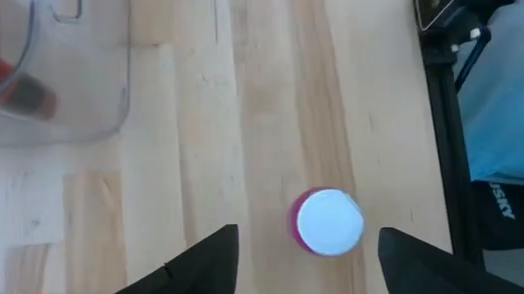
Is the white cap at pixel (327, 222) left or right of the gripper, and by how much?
0.9 cm right
